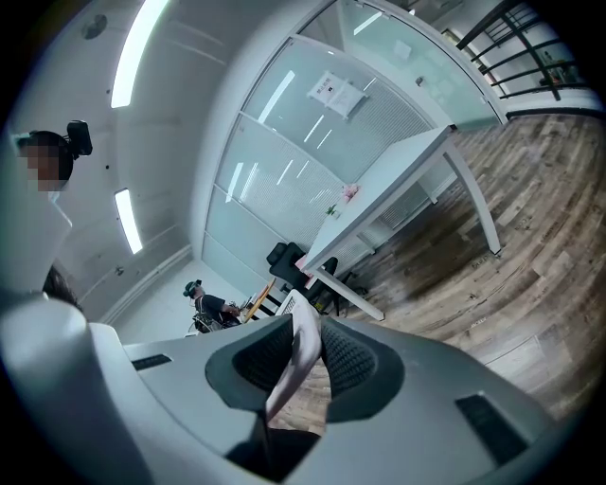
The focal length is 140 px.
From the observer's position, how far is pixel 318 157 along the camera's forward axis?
4.751 feet

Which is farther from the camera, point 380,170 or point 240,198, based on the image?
point 240,198

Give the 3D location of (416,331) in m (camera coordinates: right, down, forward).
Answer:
(0.697, 0.554, 0.684)

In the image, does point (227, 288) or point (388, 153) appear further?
point (227, 288)

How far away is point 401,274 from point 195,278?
4089mm

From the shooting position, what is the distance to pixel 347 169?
142.5cm

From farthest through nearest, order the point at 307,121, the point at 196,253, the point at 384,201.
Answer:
the point at 196,253 > the point at 307,121 > the point at 384,201

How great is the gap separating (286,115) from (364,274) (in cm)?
205.6

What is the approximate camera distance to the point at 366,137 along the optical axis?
3.944 feet

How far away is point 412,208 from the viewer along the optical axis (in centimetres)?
139.1

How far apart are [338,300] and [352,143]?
1739 mm

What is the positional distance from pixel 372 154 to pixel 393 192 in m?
1.080

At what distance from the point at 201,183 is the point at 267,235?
1506 millimetres

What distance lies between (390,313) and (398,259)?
56.3cm

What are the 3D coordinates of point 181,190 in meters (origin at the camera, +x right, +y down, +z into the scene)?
(-2.470, -1.043, 2.228)

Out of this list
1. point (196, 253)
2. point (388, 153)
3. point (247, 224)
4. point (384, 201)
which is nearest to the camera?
point (384, 201)

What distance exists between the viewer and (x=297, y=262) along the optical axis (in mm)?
1710

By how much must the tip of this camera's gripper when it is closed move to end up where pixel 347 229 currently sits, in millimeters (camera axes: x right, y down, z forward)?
(213, -119, 569)

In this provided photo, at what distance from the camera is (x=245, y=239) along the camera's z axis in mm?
2367

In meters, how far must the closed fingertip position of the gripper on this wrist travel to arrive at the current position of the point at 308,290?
1.350

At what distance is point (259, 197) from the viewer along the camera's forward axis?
1.891 meters

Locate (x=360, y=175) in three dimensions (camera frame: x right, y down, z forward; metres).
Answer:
(0.598, -0.738, 1.423)

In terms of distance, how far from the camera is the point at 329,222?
1.239 m

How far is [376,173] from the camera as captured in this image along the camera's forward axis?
0.871 metres

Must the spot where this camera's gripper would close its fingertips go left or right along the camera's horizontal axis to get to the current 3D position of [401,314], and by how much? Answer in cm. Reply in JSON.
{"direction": "right", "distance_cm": 70.3}

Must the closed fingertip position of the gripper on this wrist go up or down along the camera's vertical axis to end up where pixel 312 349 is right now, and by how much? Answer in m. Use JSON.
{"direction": "down", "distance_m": 0.023}

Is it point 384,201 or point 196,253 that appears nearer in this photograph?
point 384,201
